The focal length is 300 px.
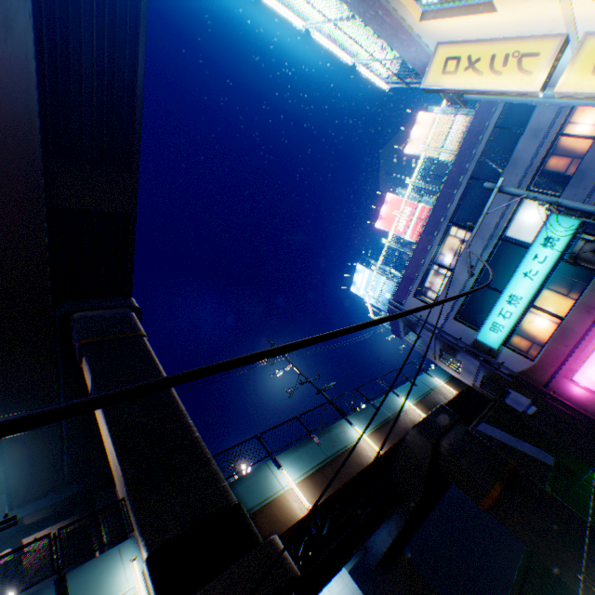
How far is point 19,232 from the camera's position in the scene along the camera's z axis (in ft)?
45.0

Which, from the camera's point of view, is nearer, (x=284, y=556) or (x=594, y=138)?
(x=284, y=556)

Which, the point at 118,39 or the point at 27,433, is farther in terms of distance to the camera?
the point at 27,433

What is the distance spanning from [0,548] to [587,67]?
34.9 meters

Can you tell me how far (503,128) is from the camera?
54.3ft

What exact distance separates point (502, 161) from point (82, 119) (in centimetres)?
2249

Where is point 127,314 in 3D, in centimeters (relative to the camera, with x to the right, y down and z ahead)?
(-1051, 107, 1842)

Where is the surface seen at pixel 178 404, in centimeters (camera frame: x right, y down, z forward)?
(-540, 489, 1355)

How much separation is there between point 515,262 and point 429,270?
4.93 meters

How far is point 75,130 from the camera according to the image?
14562mm

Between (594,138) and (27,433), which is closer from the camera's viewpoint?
(594,138)

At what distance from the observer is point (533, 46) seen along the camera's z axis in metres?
5.68

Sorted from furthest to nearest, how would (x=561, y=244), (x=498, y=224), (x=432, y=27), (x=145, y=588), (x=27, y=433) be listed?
(x=27, y=433)
(x=498, y=224)
(x=561, y=244)
(x=145, y=588)
(x=432, y=27)

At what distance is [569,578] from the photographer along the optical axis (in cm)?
1238

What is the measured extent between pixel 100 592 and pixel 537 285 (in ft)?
70.6

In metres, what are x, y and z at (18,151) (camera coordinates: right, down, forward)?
(-11.71, -6.14, 12.47)

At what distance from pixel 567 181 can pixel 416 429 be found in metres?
14.8

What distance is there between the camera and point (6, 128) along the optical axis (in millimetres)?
11969

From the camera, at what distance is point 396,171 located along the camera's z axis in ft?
237

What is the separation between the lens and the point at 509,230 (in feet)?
56.1

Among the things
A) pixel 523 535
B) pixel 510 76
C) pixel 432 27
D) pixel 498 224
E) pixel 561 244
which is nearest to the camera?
pixel 510 76

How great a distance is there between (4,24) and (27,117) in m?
2.91

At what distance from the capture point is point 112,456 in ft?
37.0
